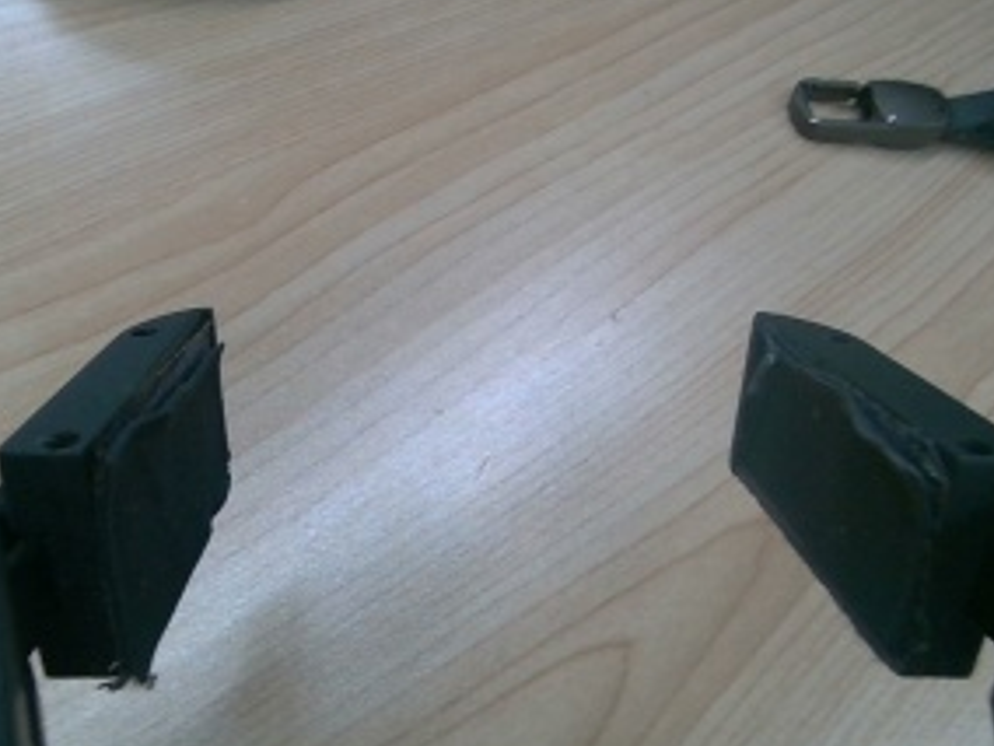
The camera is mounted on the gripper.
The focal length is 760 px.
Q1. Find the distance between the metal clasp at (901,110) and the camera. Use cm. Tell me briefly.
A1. From the lens, the metal clasp at (901,110) is about 21.2cm away.

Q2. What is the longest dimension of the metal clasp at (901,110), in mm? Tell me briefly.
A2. The physical length of the metal clasp at (901,110) comes to roughly 43mm.

